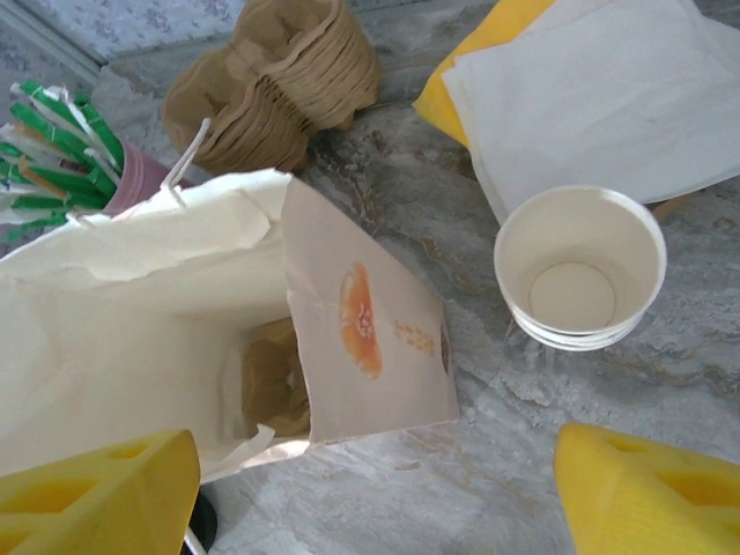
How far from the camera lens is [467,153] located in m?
0.467

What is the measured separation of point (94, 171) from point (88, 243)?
166mm

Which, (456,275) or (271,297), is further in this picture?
(456,275)

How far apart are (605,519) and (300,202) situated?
0.519ft

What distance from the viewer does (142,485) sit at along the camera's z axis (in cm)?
7.4

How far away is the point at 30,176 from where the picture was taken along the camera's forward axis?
13.80 inches

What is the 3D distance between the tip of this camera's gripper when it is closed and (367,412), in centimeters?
11.7

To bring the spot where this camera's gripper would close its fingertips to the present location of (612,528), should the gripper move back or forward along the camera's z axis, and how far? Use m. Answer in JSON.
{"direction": "back", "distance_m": 0.020}

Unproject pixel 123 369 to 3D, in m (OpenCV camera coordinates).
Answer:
(-0.182, 0.067, 0.328)

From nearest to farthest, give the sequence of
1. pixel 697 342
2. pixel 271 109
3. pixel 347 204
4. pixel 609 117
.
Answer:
pixel 697 342 < pixel 609 117 < pixel 271 109 < pixel 347 204

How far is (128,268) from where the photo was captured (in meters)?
0.278

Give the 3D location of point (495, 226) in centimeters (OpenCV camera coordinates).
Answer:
(11.9, -5.0, 43.5)

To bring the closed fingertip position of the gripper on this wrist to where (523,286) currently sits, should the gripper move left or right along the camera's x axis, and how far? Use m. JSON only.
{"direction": "right", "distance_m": 0.112}

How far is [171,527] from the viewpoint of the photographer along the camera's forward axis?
0.274ft

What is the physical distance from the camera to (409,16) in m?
0.547

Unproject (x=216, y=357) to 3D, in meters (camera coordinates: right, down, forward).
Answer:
(-0.149, 0.077, 0.433)

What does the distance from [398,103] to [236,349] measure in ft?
1.070

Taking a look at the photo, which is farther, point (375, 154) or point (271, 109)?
point (375, 154)

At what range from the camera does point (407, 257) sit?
0.460 meters

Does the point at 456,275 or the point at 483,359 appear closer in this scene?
the point at 483,359

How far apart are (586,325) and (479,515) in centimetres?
18.1

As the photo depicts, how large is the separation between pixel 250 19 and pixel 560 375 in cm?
44.4

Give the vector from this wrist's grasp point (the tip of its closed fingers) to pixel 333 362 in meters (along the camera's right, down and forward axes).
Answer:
(-0.017, 0.000, 0.096)

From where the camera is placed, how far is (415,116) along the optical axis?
504 mm

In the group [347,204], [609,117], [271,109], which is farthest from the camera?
[347,204]

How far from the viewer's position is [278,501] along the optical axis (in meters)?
0.441

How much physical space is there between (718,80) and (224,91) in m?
0.447
